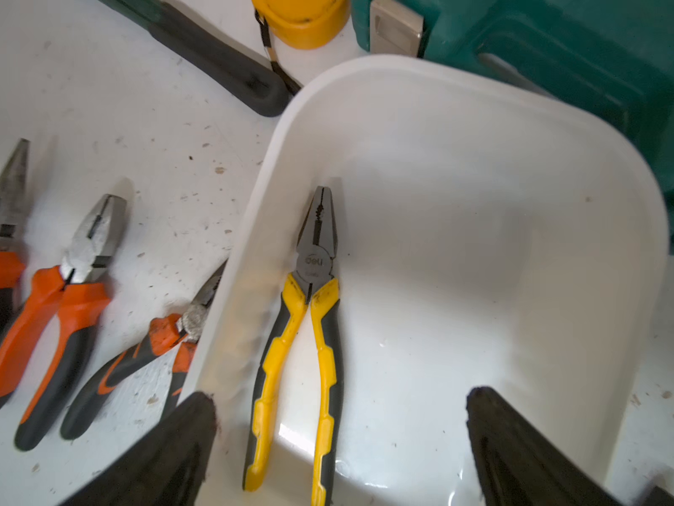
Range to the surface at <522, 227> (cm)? 17.7 cm
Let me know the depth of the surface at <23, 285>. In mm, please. 198 mm
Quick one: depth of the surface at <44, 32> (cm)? 20.7 cm
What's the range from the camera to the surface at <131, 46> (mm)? 202 mm
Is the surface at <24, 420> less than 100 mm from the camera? no
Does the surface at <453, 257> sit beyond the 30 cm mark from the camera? no
